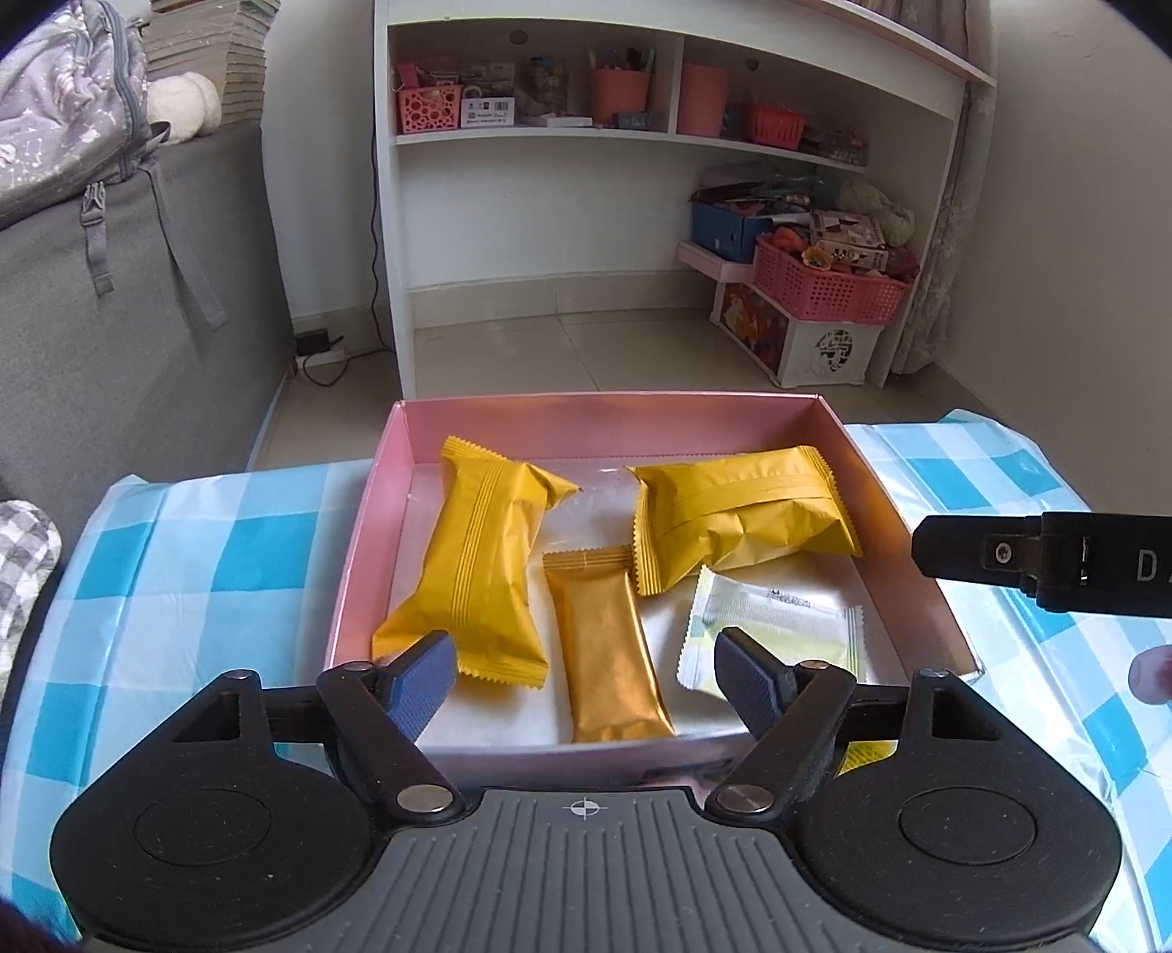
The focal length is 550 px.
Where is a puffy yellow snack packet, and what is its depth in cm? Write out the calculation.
Pixel: (740, 514)
Endpoints: (725, 457), (747, 566)
Size in pixels = sqrt((747 - 725)**2 + (566 - 457)**2) = 111 px
Actual size ~ 5.3 cm
Depth = focal length * actual size / size in pixels = 550 * 5.3 / 111 = 26.3 cm
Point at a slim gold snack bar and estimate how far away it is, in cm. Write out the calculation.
Pixel: (612, 653)
Endpoints: (562, 653), (645, 638)
Size in pixels = sqrt((645 - 562)**2 + (653 - 638)**2) = 84 px
Actual size ~ 3.4 cm
Depth = focal length * actual size / size in pixels = 550 * 3.4 / 84 = 22.3 cm
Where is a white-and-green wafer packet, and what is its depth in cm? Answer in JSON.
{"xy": [777, 631], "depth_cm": 22.3}
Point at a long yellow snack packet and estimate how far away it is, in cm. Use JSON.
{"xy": [484, 558], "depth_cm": 20.9}
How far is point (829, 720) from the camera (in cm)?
7.7
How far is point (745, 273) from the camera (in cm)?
100.1
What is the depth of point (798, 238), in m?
0.849
